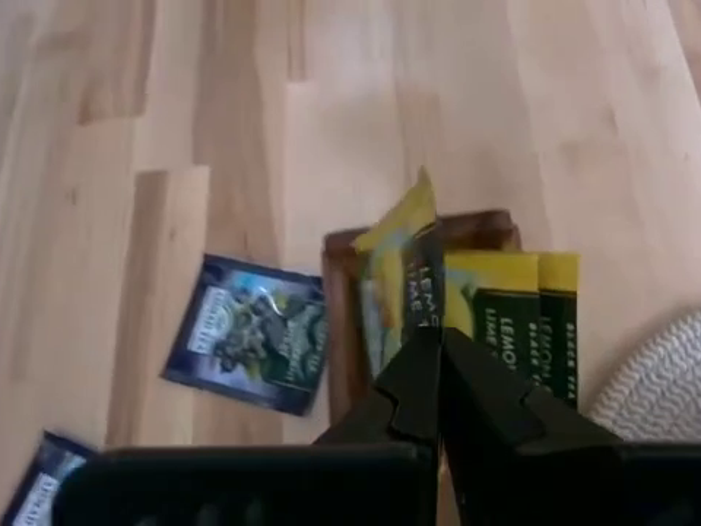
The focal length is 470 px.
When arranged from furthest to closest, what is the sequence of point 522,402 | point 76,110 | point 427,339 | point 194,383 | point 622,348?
1. point 76,110
2. point 194,383
3. point 622,348
4. point 427,339
5. point 522,402

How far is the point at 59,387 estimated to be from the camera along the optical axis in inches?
9.85

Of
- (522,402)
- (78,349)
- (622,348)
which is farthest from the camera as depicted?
(78,349)

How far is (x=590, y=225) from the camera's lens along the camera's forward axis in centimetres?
21.7

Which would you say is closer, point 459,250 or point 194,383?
point 459,250

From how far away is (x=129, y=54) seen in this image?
31.7cm

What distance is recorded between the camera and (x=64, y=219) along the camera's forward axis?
0.28 metres

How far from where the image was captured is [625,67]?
0.24m

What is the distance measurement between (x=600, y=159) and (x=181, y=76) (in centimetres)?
24.9

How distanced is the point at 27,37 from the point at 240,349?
0.28 metres

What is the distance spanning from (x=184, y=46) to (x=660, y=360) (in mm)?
320

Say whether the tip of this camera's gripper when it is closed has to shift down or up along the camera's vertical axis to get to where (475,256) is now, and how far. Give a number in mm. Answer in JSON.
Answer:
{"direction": "up", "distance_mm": 21}

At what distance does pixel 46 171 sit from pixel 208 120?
10.2cm

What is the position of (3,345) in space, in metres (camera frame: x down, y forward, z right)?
(0.043, 0.265, -0.180)

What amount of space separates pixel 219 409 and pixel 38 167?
0.19 meters

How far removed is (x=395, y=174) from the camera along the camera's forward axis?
0.817ft

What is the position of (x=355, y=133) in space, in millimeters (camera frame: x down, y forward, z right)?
(-71, 262, 4)

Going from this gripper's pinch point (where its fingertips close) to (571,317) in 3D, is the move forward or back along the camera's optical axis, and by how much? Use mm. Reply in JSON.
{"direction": "forward", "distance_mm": 26}

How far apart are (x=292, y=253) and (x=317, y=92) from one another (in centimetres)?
9.9

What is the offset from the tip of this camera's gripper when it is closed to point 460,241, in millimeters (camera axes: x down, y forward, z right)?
(-27, 58, 17)

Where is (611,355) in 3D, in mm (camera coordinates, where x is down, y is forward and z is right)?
(41, 197, 116)

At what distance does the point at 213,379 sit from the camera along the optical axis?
9.12 inches

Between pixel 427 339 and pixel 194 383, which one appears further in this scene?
pixel 194 383

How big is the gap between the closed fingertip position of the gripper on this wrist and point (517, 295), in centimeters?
4.8

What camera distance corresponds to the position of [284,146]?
26.9 cm

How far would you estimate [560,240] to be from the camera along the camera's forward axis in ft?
0.72

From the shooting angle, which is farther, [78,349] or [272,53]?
[272,53]
